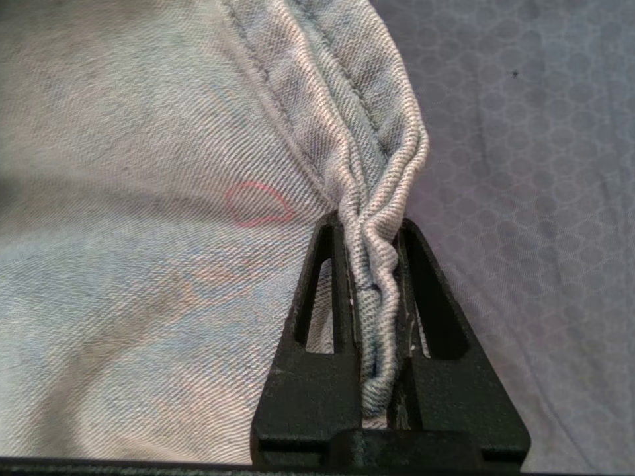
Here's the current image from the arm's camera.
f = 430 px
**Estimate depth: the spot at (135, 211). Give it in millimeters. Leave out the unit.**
170

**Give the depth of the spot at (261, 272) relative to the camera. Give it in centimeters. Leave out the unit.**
15.7

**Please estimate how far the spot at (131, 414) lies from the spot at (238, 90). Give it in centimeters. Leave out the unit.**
12.3

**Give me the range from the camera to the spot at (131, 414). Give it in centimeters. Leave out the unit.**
15.5

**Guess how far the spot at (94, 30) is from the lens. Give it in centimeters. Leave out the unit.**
14.9

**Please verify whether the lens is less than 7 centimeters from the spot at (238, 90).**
No.

